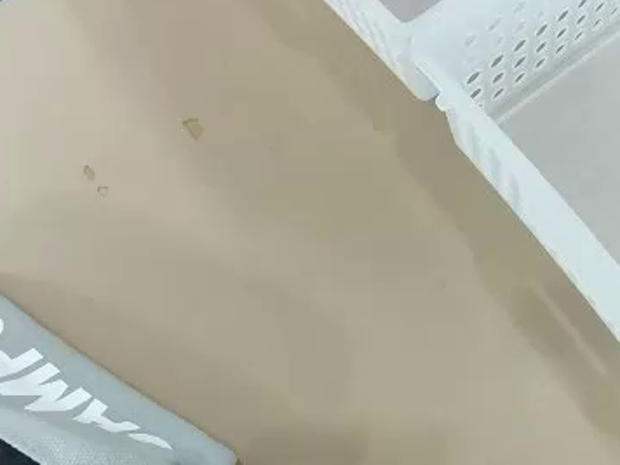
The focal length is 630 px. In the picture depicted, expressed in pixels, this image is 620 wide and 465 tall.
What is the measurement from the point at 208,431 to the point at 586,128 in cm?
20.8

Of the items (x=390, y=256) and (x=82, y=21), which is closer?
(x=390, y=256)

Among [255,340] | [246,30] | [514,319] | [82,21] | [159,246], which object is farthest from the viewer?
[82,21]

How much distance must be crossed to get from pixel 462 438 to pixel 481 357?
3.3cm

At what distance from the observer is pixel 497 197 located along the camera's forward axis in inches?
10.05

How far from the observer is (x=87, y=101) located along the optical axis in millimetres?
322

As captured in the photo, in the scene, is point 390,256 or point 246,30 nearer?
point 390,256

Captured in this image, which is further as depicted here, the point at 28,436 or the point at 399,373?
the point at 399,373

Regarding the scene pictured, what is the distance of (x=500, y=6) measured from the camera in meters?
0.201

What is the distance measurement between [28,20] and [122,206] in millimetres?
160

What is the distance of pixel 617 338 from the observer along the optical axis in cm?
22.7

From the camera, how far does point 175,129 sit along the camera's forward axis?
302 mm

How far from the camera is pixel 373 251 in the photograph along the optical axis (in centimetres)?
26.2

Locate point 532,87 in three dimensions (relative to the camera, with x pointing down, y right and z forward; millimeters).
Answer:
(-64, 94, 255)

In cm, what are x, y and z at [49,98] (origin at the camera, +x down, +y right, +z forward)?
(-7.8, -14.6, 33.0)

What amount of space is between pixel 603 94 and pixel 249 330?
0.185 metres

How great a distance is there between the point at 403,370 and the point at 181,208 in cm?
12.5

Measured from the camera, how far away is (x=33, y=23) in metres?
0.353

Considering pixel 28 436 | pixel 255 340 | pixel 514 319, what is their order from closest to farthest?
pixel 28 436, pixel 514 319, pixel 255 340

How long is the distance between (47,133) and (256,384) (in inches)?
7.17

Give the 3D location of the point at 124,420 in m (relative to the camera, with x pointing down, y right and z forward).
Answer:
(0.079, -0.080, 0.254)

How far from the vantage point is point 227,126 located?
29.6cm

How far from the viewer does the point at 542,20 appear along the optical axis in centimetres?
21.9
